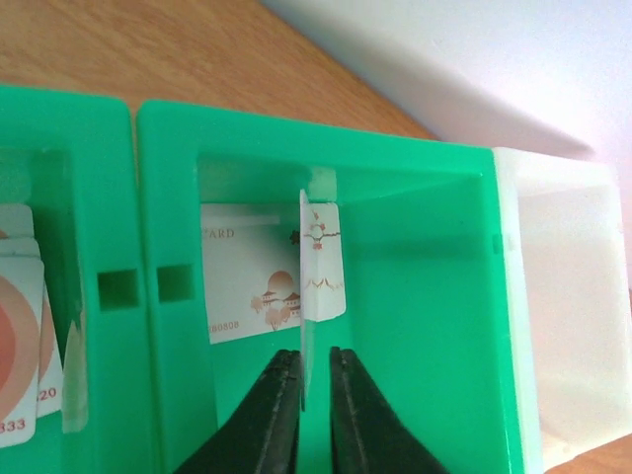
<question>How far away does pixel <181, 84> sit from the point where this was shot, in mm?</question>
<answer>158mm</answer>
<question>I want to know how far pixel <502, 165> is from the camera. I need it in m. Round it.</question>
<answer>0.14m</answer>
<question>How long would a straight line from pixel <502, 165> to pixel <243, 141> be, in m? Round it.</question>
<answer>0.10m</answer>
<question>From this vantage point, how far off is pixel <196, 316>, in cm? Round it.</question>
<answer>7cm</answer>
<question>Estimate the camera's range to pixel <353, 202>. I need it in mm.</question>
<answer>186mm</answer>
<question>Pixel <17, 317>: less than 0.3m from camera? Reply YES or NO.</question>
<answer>YES</answer>
